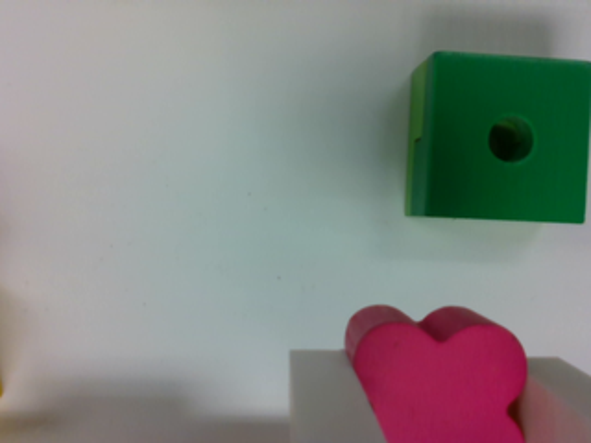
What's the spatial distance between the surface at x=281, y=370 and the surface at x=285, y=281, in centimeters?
3.7cm

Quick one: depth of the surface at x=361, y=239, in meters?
0.235m

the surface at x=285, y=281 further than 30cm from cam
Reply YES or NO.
NO

